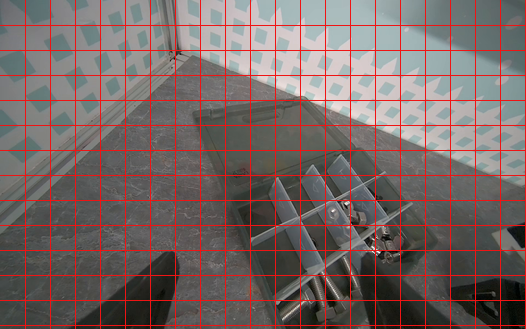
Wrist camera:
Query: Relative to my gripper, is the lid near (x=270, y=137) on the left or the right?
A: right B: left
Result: A: right
